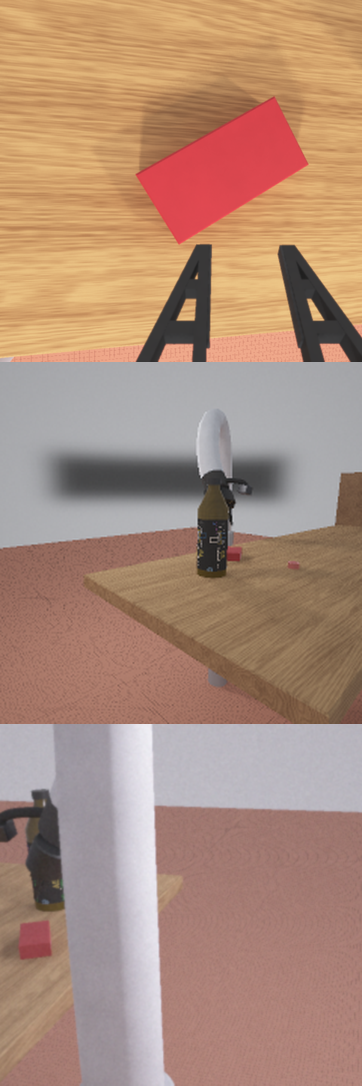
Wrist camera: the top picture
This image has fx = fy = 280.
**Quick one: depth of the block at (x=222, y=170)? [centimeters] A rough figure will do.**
~15 cm

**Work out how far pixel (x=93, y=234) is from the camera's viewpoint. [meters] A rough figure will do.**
~0.17 m

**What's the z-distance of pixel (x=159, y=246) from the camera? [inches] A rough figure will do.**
~7 in

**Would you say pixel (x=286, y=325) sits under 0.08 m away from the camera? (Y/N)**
N

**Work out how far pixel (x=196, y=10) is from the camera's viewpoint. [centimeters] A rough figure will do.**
~17 cm

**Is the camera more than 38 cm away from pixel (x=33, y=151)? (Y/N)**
N

